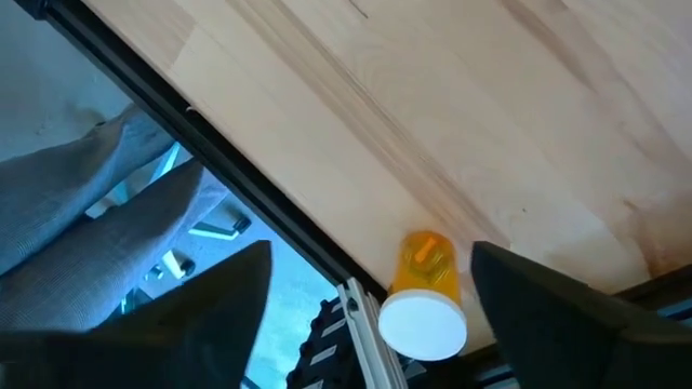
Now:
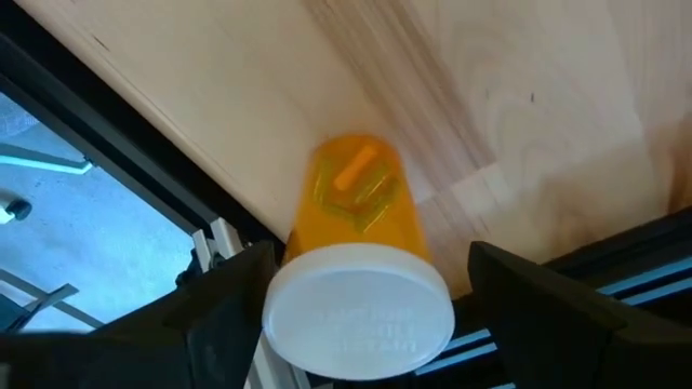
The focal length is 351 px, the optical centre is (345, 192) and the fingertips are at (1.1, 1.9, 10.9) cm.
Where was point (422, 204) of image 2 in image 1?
[469, 272]
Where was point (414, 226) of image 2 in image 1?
[455, 284]
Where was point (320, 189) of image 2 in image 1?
[407, 260]
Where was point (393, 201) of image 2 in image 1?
[447, 269]
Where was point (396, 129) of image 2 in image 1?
[448, 229]
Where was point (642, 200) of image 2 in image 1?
[626, 268]
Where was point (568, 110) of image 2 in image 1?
[549, 215]
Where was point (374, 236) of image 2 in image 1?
[436, 288]
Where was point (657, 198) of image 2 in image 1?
[637, 267]
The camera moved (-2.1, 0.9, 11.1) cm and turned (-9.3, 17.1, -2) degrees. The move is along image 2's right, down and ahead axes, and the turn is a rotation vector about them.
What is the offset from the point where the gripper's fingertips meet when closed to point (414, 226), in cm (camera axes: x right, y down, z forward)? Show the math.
In image 1: (455, 284)
Lens distortion: small
With the camera's turn undone = (455, 284) rotated by (9.3, -17.1, 2) degrees = (343, 224)
Disparity in x = 343 − 414 = -71 px
Pixels from centre = 343 − 345 = -2 px
Depth = (focal length × move right − pixels from centre × move ahead) ÷ disparity = (351 × (-2.1) − (-2) × 11.1) ÷ (-71) = (-737.1 − (-22.2)) ÷ (-71) = -714.9 ÷ (-71) = 10.1 cm
Right of the camera = (x − centre x) × depth ÷ focal length = (414 − 345) × 10.1 ÷ 351 = 2.0 cm
Down from the camera = (y − centre y) × depth ÷ focal length = (226 − 192) × 10.1 ÷ 351 = 1.0 cm
From the fingertips = (right, down, depth) − fingertips = (2.0, 1.0, 10.1) − (1.1, 1.9, 10.9) = (0.9, -0.9, -0.8) cm
Between the fingers? maybe
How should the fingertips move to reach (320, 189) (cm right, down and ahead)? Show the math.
In image 1: (407, 260)
Lens distortion: small
With the camera's turn undone = (407, 260) rotated by (9.3, -17.1, 2) degrees = (300, 202)
Disparity in x = 300 − 320 = -20 px
Pixels from centre = 300 − 345 = -45 px
Depth = (focal length × move right − pixels from centre × move ahead) ÷ disparity = (351 × (-2.1) − (-45) × 11.1) ÷ (-20) = (-737.1 − (-499.5)) ÷ (-20) = -237.6 ÷ (-20) = 11.9 cm
Right of the camera = (x − centre x) × depth ÷ focal length = (320 − 345) × 11.9 ÷ 351 = -0.8 cm
Down from the camera = (y − centre y) × depth ÷ focal length = (189 − 192) × 11.9 ÷ 351 = -0.1 cm
From the fingertips = (right, down, depth) − fingertips = (-0.8, -0.1, 11.9) − (1.1, 1.9, 10.9) = (-1.9, -2.0, 1.0) cm
Between the fingers? no
